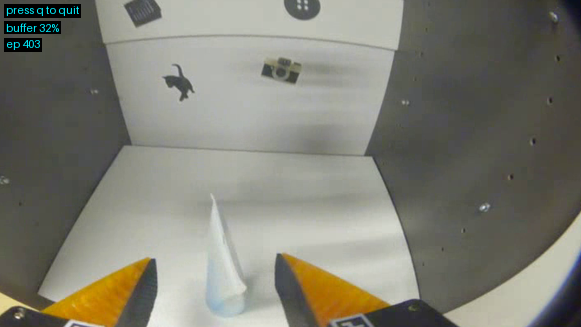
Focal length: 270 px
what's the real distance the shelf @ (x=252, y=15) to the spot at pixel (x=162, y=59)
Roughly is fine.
About 117 mm
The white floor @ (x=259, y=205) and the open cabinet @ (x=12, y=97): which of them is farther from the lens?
The white floor
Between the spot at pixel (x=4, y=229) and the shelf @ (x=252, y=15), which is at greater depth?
The shelf @ (x=252, y=15)
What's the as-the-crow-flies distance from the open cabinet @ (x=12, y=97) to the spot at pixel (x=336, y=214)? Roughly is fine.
About 322 mm
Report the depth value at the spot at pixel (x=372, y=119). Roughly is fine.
About 340 mm
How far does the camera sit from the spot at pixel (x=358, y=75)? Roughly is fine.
About 297 mm
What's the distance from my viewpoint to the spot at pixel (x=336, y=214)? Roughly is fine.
About 276 mm
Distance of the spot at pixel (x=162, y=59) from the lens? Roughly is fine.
About 262 mm
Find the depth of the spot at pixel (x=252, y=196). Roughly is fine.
About 281 mm
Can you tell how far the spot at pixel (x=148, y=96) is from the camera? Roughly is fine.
About 294 mm
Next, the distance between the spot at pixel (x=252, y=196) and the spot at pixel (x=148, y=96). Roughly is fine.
About 191 mm
